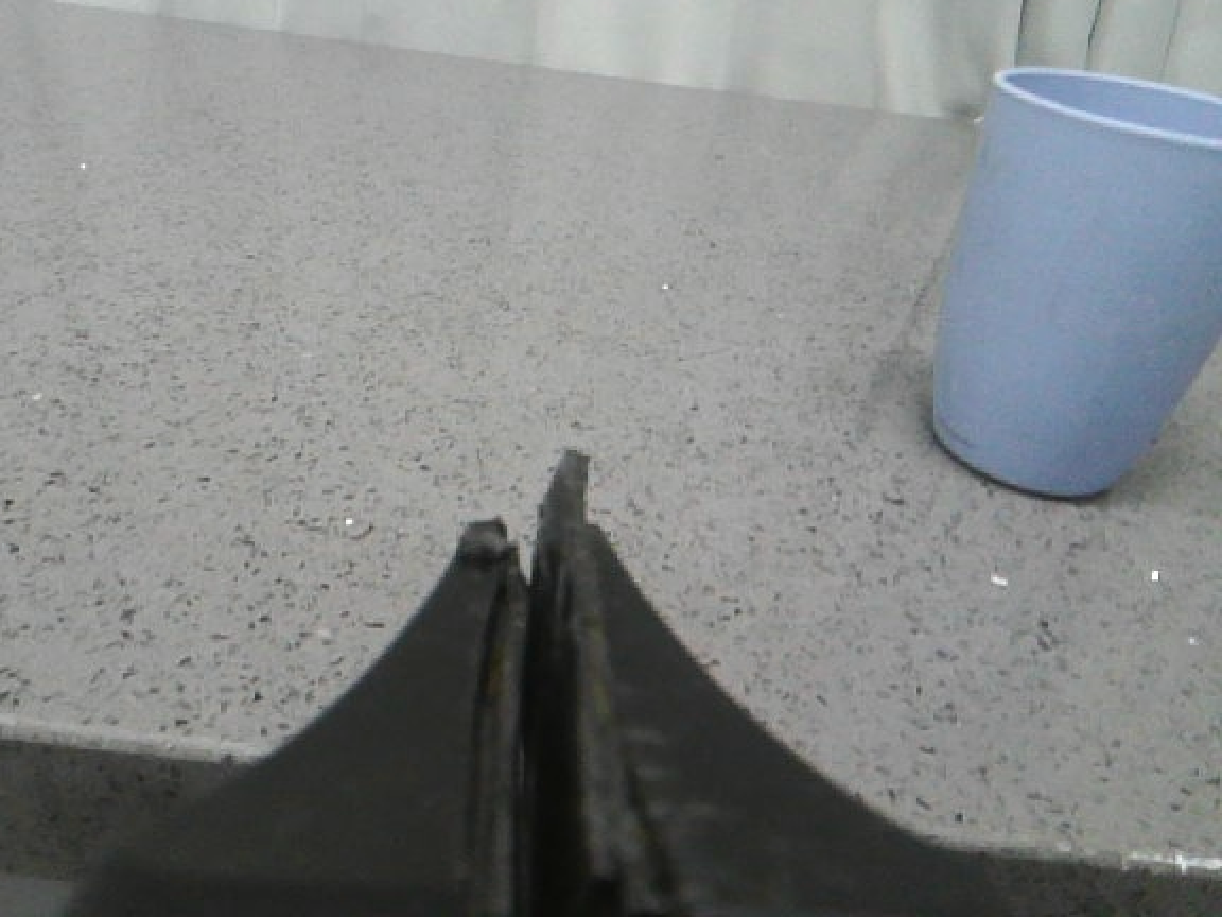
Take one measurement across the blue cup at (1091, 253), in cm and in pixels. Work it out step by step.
Real size ≈ 12.2 cm
Opposite edges: (1054, 495), (1118, 78)
Apparent size = √((1118 − 1054)² + (495 − 78)²) = 422 px
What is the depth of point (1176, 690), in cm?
22.9
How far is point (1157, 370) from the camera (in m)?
0.271
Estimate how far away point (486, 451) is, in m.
0.283
